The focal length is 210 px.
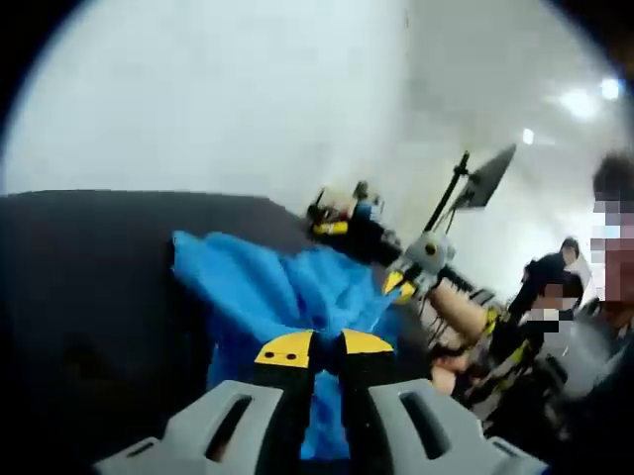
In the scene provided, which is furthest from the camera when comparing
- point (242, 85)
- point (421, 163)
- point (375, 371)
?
point (421, 163)

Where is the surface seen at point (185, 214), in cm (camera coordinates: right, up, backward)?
(-27.7, 4.9, -36.4)

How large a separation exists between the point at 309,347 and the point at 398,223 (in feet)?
8.130

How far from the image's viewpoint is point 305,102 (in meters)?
0.676

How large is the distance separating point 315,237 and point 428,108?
7.807ft

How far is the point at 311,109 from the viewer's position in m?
0.736

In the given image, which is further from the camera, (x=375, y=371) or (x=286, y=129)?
(x=286, y=129)

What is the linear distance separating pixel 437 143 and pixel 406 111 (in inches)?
21.07

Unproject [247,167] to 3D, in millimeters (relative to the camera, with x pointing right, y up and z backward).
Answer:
(-247, 237, -645)

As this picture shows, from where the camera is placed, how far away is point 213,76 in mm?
321

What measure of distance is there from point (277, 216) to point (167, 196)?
36.3 centimetres

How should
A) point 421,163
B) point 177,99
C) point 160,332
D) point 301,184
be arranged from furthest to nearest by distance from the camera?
point 421,163 → point 301,184 → point 177,99 → point 160,332

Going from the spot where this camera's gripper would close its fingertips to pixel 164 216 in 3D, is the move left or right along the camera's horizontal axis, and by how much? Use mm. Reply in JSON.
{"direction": "left", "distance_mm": 291}

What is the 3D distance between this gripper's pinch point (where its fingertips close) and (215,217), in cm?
39.7

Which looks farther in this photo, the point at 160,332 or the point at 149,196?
the point at 149,196

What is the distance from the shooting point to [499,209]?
5.621ft

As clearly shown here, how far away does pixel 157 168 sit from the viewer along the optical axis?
1.156 feet

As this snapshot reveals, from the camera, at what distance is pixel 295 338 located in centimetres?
9.3

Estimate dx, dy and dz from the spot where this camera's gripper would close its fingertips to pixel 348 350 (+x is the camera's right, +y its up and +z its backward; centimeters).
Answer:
(1.4, 0.1, 4.3)

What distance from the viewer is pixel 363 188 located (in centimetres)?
229.9

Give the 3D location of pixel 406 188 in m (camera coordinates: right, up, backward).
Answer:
(1.001, 0.583, -2.261)

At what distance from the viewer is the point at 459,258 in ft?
6.494

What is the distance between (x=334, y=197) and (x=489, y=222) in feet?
6.057

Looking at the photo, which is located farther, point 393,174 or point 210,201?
point 393,174

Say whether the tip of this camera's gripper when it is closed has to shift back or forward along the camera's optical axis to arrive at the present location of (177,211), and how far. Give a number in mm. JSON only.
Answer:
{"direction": "forward", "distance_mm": 230}

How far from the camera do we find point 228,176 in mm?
592

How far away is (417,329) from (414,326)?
0.035ft
